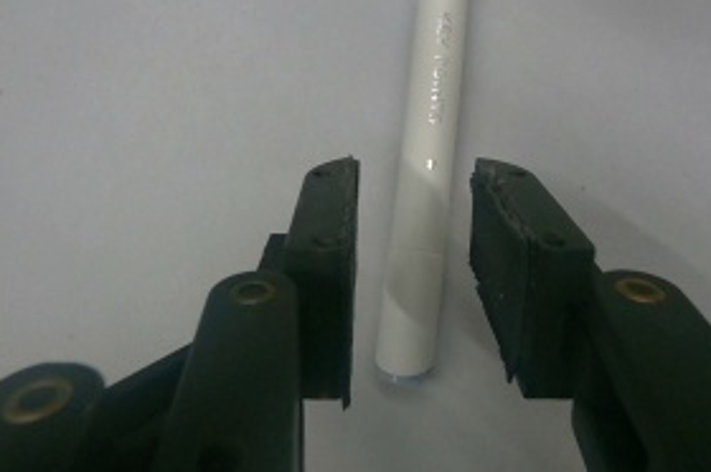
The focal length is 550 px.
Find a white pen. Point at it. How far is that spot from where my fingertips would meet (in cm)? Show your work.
Where the fingertips would meet: pixel (410, 213), depth ≈ 11.2 cm
White pen: pixel (430, 110), depth ≈ 13.6 cm
Forward = object depth − fingertip depth = 13.6 − 11.2 = 2.4 cm
Right of the fingertips ≈ 0.7 cm
Down from the fingertips ≈ -2.4 cm
Straight-line distance = √(forward² + right² + down²) = √(2.4² + 0.7² + (-2.4)²) = 3.5 cm
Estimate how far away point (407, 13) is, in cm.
14.5
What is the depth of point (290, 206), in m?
0.141
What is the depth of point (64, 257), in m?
0.151
